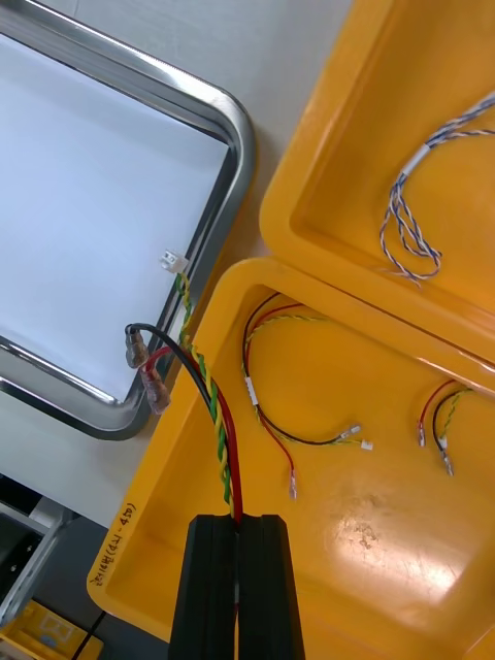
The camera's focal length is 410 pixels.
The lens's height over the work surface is 28.4 cm.
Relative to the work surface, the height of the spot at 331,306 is 6.5 cm.
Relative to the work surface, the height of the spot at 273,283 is 6.6 cm.
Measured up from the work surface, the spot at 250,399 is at 0.0 cm.
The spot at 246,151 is 3.1 cm above the work surface.
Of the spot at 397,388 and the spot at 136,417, the spot at 136,417 is higher.
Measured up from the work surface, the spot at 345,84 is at 6.6 cm.
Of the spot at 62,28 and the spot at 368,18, the spot at 62,28 is lower.
